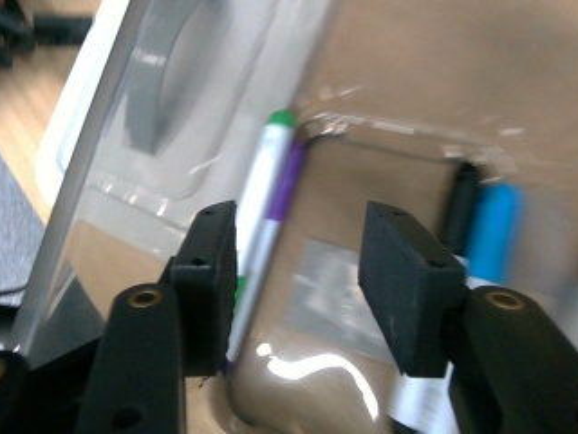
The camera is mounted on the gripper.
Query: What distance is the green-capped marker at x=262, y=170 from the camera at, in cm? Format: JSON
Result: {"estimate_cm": 20.4}
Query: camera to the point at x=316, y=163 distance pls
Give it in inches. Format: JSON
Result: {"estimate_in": 9.1}
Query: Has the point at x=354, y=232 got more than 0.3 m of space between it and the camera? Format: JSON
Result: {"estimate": false}
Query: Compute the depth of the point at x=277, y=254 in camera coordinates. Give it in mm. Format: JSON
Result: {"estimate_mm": 228}
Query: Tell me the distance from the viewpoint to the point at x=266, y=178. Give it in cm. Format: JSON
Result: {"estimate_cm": 20.4}
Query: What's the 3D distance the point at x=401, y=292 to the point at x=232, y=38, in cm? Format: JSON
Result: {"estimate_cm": 21.9}
